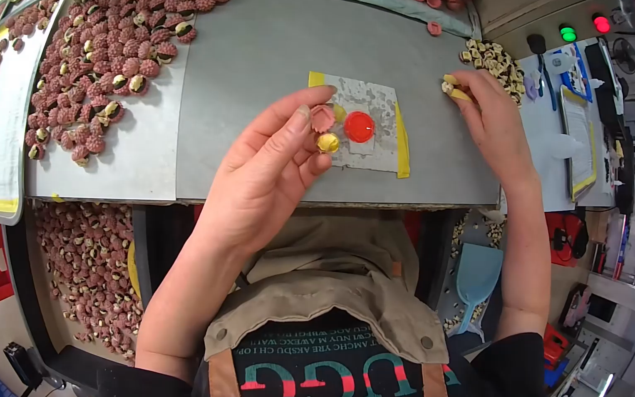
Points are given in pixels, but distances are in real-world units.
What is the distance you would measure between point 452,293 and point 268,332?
0.702 metres

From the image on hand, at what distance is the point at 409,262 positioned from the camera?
0.420m

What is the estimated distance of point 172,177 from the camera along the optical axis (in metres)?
0.207

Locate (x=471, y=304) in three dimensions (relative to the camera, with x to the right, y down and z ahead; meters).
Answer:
(0.498, 0.334, 0.657)

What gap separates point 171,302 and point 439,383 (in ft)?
0.809

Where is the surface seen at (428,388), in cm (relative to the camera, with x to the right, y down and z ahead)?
(8.7, 14.1, 13.9)

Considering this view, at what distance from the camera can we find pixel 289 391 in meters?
0.152

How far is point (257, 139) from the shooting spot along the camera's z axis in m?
0.180

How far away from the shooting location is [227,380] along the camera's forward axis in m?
0.150

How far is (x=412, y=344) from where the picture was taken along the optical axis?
0.174 m

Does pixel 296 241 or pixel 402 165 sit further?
pixel 296 241

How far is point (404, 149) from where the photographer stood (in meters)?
0.253

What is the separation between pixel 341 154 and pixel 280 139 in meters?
0.086

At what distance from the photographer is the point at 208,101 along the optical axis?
20.9cm

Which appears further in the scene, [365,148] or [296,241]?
[296,241]

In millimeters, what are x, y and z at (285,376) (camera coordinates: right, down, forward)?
(-22, 137, 162)

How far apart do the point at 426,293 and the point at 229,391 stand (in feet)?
1.757

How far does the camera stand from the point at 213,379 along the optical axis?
5.96 inches

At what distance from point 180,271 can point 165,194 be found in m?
0.073

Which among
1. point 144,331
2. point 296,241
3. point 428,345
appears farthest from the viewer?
point 296,241

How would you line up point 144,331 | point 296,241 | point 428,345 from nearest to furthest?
point 428,345 < point 144,331 < point 296,241

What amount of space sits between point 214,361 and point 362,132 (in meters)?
0.243
